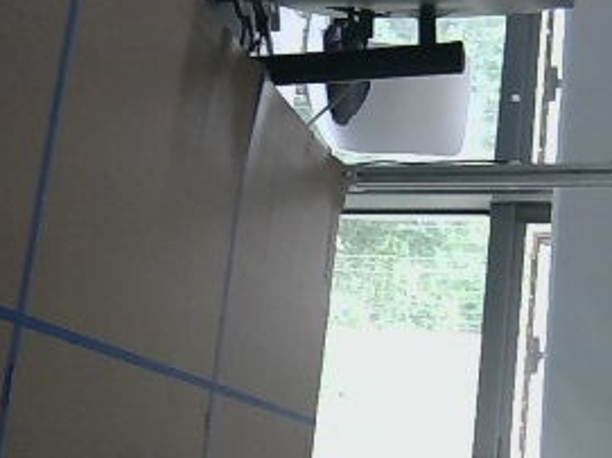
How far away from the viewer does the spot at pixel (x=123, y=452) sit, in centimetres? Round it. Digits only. 99
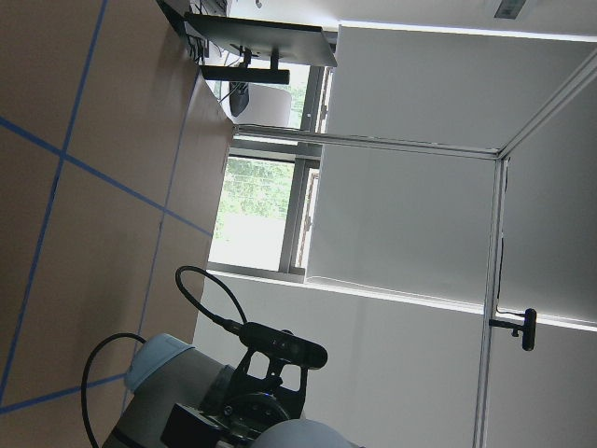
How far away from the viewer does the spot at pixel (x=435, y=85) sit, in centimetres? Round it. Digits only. 272
